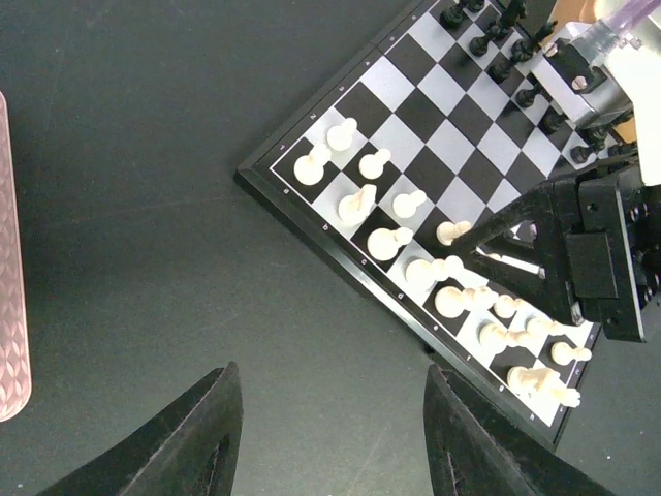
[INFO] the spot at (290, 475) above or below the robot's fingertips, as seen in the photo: Below
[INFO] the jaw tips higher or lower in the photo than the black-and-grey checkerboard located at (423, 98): Lower
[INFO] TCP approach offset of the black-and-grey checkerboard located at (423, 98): 9.5 inches
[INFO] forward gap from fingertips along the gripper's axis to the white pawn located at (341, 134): 7.5 inches
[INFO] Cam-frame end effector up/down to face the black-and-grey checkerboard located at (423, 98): Up
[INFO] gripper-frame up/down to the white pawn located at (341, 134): Up 1.0 inches
